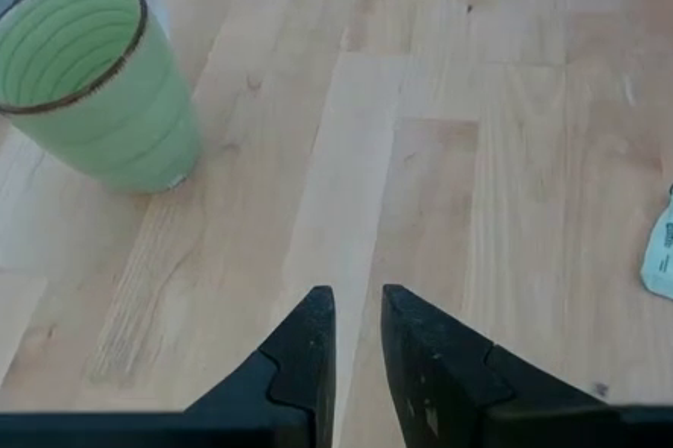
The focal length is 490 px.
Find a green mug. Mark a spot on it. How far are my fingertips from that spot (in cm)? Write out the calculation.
Where the fingertips would meet: pixel (353, 300), depth ≈ 11.0 cm
Green mug: pixel (76, 72), depth ≈ 27.8 cm
Ahead = object depth − fingertip depth = 27.8 − 11.0 = 16.8 cm
Right of the fingertips ≈ -14.1 cm
Down from the fingertips ≈ -10.0 cm
Distance = √(ahead² + right² + down²) = √(16.8² + (-14.1)² + (-10.0)²) = 24.1 cm
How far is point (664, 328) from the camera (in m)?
0.22
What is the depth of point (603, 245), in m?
0.24
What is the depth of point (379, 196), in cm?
27.6
